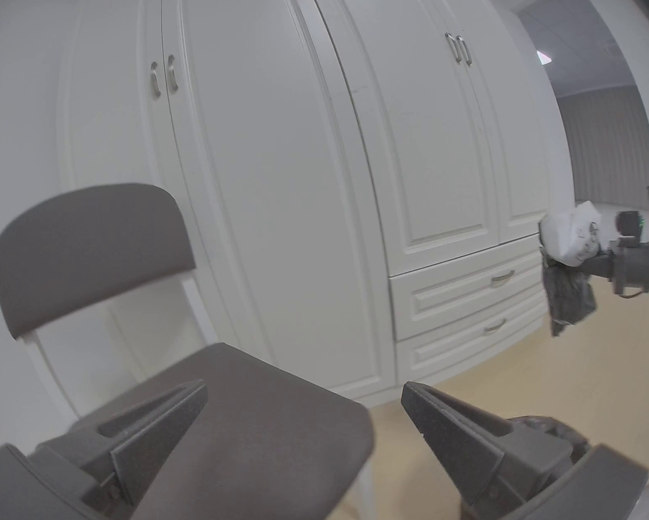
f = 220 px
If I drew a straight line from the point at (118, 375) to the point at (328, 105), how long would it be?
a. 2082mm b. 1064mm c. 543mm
b
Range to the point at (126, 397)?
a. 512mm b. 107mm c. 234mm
c
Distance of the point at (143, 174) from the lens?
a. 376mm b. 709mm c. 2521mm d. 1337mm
a
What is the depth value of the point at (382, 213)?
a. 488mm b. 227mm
a
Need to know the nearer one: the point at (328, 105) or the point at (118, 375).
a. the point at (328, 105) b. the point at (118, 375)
a
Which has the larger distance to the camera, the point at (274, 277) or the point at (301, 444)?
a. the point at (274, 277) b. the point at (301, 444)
a
